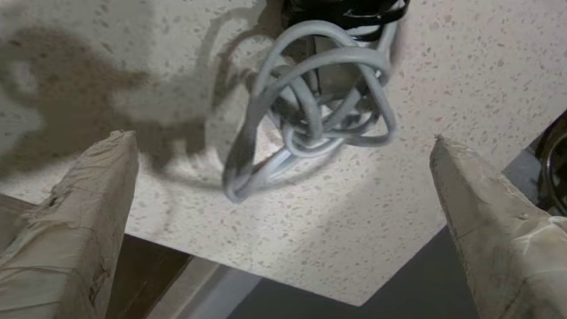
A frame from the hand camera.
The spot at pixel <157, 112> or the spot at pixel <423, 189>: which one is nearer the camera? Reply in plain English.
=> The spot at pixel <157, 112>.
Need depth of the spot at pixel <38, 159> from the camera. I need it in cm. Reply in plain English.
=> Depth: 22.2 centimetres.
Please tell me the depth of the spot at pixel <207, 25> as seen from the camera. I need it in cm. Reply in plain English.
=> Roughly 21.6 centimetres.
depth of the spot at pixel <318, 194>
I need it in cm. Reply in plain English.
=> It's 29.5 centimetres away.
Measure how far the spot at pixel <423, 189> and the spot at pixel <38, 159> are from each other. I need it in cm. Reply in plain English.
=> I'd say 25.1 centimetres.
